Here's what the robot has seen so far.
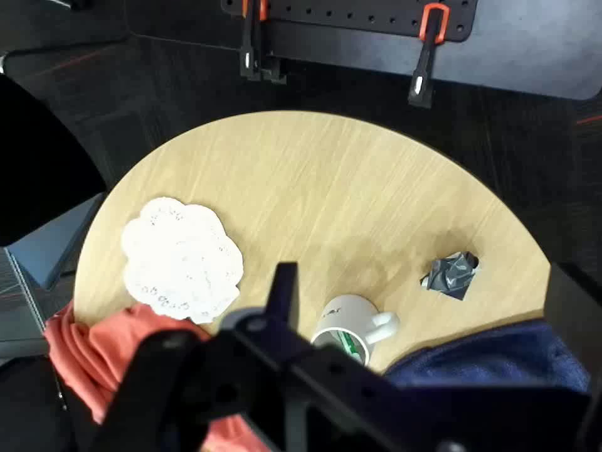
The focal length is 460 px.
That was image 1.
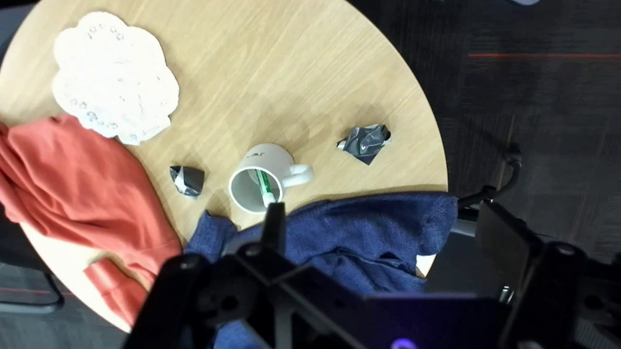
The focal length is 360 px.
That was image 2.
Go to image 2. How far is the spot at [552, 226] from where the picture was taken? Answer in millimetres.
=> 1556
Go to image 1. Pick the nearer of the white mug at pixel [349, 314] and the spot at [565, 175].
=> white mug at pixel [349, 314]
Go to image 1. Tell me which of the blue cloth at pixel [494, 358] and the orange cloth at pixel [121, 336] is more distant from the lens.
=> orange cloth
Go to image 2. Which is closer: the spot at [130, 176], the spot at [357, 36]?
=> spot at [357, 36]
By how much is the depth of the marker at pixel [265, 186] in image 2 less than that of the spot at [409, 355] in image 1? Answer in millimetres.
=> 118
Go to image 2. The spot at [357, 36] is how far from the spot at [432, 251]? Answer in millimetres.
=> 429
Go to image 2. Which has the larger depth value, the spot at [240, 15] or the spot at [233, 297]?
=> spot at [240, 15]
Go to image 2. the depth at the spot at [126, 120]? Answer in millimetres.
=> 658
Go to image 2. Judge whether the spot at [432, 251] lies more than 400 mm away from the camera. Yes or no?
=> Yes
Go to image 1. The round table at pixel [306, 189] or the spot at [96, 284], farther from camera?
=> spot at [96, 284]
